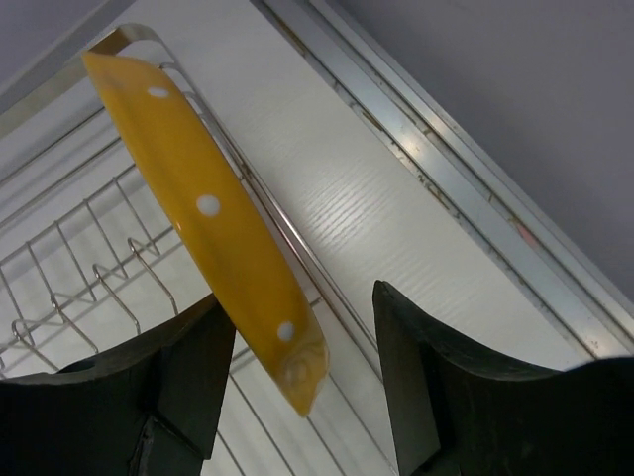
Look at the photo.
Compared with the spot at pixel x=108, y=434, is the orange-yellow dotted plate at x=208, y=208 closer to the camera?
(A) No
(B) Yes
(A) No
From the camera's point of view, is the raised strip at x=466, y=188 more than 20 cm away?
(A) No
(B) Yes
(B) Yes
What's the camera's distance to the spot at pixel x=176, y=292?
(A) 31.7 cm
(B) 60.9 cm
(A) 31.7 cm
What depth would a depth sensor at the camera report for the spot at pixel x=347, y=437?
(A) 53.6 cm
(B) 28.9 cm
(B) 28.9 cm
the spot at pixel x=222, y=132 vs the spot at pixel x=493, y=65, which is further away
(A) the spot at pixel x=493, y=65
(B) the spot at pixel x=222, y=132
(B) the spot at pixel x=222, y=132
